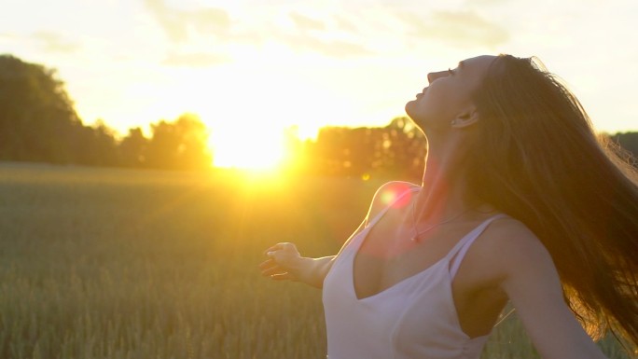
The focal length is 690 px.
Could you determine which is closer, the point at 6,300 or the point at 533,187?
the point at 533,187

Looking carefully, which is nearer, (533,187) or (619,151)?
(533,187)

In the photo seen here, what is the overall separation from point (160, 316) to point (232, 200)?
17.5m

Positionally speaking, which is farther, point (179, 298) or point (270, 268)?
point (179, 298)

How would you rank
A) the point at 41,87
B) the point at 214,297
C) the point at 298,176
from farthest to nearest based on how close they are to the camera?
the point at 41,87 → the point at 298,176 → the point at 214,297

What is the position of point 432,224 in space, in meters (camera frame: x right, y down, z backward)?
(0.33, 0.13, -2.03)

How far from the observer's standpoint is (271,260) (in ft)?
8.31

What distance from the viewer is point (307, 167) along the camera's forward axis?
56.5 meters

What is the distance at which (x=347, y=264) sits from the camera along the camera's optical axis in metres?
2.01

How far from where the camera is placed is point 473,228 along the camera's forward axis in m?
1.91

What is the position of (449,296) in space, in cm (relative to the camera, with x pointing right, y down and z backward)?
(33, 30, -175)

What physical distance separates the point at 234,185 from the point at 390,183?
32.0 meters

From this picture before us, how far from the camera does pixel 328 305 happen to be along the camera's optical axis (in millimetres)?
2047

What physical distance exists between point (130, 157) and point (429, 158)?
2823 inches

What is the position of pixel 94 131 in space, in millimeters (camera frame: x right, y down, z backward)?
(-20219, -4372, -62406)

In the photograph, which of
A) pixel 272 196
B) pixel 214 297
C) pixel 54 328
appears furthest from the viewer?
pixel 272 196

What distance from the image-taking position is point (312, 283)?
2410 mm

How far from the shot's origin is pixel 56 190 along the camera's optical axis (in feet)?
66.6

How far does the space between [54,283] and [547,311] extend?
522 centimetres

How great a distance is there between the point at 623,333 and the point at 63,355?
288cm

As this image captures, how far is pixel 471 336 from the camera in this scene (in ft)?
6.15

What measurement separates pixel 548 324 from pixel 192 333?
131 inches

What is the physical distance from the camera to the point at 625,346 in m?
2.38
